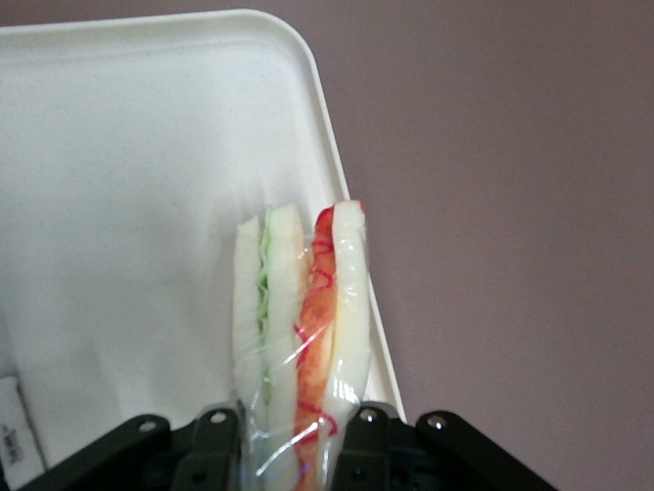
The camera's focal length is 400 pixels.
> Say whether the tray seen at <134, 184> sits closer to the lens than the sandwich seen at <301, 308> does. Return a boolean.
False
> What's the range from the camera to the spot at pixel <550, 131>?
26.9 centimetres
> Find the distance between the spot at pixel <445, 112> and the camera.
24.8 centimetres
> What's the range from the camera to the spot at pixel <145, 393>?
19.1 centimetres
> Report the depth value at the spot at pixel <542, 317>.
25.6 centimetres
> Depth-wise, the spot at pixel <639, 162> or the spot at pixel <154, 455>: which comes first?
The spot at pixel <154, 455>
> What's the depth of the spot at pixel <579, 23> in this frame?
28.3 centimetres
